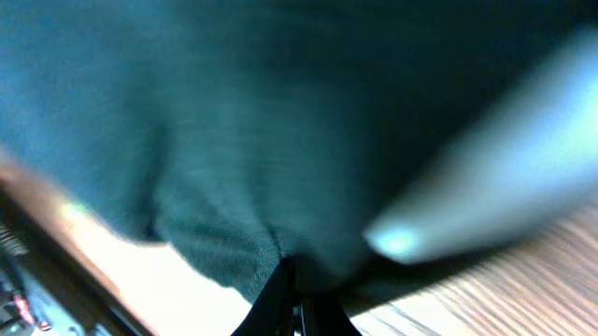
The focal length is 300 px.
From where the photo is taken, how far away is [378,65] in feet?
0.265

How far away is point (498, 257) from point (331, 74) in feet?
0.230

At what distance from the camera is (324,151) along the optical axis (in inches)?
3.90

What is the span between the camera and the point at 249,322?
0.058 m

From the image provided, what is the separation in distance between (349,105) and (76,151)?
0.172m

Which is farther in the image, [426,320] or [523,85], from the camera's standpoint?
[426,320]

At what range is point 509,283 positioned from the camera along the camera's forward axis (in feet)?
0.281

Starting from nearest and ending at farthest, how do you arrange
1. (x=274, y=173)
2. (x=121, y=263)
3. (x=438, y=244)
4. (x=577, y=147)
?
(x=577, y=147) → (x=438, y=244) → (x=274, y=173) → (x=121, y=263)

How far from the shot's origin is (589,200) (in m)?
0.070

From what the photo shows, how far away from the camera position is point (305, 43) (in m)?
0.088

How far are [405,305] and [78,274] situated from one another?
252mm

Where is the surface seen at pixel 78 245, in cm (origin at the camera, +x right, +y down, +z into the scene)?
(-16.5, 6.0, 22.8)

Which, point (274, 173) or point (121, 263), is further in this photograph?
point (121, 263)

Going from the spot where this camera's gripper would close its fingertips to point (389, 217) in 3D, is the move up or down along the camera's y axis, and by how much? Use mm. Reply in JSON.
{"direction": "up", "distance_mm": 19}

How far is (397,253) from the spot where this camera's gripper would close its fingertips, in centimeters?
3.4

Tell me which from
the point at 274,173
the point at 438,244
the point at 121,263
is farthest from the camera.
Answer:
the point at 121,263

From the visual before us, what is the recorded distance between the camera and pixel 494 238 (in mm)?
83

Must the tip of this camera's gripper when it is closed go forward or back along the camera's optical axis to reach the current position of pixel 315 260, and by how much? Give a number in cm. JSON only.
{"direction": "forward", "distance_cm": 2.1}

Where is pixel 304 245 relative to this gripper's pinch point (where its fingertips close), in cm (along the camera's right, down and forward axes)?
(0.3, -0.5, 2.1)

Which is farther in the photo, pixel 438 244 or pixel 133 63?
pixel 133 63

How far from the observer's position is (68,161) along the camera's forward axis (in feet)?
0.612

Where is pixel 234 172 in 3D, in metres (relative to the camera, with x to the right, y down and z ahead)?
(-0.025, 0.002, 0.121)

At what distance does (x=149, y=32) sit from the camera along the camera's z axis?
117mm

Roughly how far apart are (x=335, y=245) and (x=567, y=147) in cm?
7.1

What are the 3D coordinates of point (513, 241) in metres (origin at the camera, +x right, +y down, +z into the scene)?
(0.059, 0.020, 0.081)

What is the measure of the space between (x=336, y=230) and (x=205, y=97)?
70 mm

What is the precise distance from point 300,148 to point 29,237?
0.257 m
